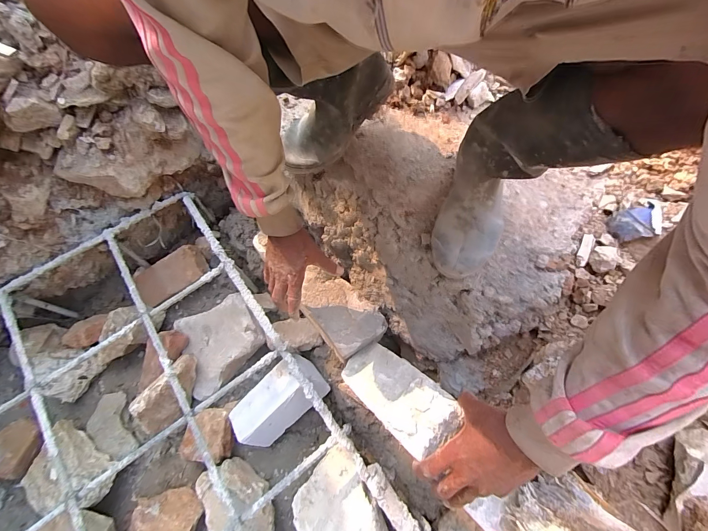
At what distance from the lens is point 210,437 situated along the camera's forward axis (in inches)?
27.72

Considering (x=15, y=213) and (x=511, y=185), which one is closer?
(x=511, y=185)

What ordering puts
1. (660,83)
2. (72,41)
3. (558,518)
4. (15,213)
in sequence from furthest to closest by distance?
(15,213), (558,518), (72,41), (660,83)

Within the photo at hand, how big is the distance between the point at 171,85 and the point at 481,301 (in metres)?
0.523

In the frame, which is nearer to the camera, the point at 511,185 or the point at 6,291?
the point at 511,185

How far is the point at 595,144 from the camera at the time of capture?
29.9cm

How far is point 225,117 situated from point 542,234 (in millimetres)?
529

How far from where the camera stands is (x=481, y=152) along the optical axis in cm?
48.5

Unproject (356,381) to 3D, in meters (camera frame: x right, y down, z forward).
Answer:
(0.004, 0.213, 0.596)

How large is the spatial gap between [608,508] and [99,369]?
1065 millimetres

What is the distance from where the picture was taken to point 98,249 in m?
0.828

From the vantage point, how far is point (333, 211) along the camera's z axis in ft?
2.171

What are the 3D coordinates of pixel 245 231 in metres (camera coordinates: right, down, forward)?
(-0.285, -0.090, 0.849)

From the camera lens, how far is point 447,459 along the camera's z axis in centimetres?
38.9

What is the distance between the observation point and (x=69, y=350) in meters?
0.811

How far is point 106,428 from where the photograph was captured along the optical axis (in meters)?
0.739

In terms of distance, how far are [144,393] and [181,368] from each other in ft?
0.303

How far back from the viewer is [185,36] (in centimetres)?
29.0

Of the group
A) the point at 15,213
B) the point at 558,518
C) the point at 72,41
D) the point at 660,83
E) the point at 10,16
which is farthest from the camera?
the point at 15,213

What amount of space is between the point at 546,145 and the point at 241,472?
80.3 cm

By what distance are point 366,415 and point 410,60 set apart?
0.802 m

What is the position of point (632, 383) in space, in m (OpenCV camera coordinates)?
(0.212, 0.090, 0.247)

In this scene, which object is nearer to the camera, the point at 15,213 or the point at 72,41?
the point at 72,41
